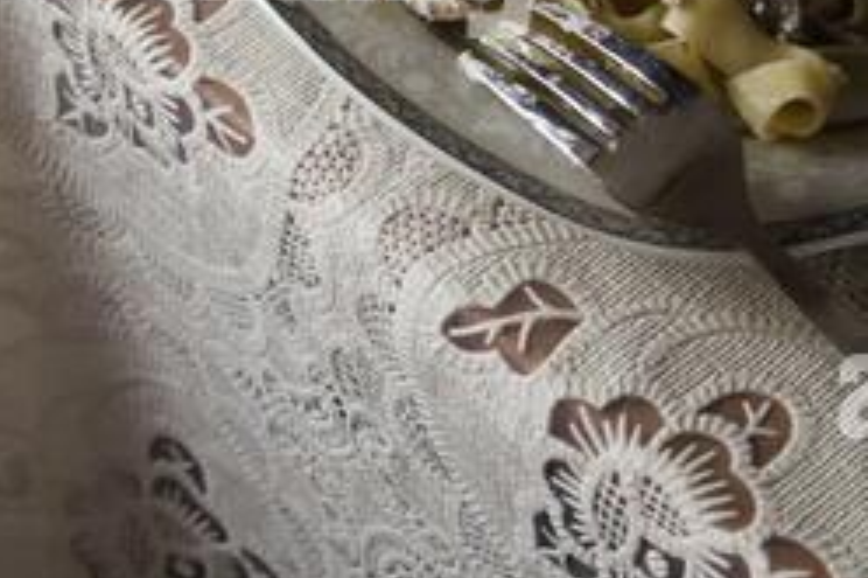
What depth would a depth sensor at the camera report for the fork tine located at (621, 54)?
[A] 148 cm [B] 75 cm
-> B
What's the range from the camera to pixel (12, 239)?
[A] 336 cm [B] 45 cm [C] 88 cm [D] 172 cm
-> C
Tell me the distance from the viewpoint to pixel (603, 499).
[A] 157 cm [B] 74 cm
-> B
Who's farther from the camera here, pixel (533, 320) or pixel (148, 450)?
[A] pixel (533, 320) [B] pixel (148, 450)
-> B
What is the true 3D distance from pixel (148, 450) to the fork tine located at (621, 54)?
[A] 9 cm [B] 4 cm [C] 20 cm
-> C
